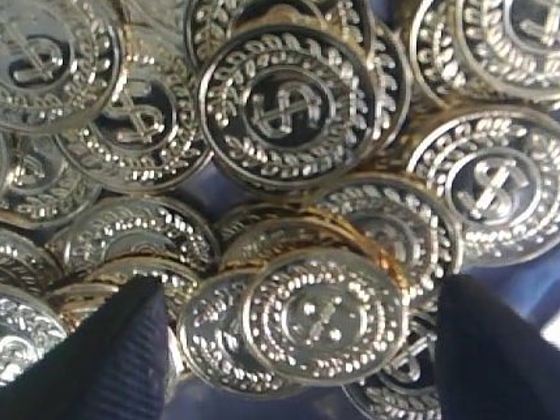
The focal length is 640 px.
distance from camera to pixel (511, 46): 10.3cm
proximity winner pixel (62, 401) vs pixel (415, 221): pixel (62, 401)
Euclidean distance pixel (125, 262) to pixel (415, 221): 5.8cm
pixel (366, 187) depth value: 11.7cm
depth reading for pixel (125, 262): 13.2cm
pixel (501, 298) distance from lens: 13.2cm
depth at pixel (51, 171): 12.7cm
